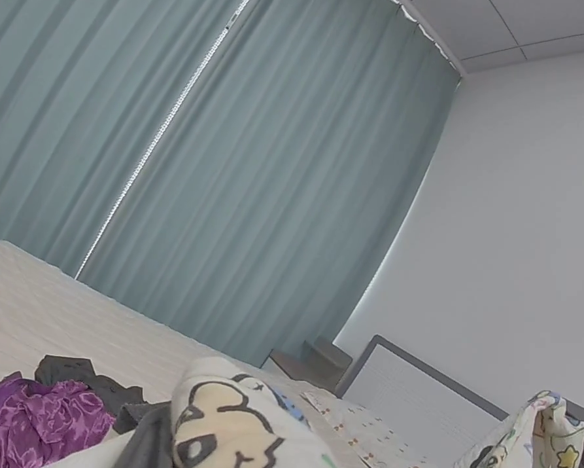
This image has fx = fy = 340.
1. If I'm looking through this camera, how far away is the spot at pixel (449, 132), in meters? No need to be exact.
It's 2.4 m away.
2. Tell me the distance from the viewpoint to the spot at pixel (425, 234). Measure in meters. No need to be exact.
Depth: 2.2 m.
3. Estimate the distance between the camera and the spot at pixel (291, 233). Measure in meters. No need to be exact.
Roughly 2.0 m from the viewpoint.
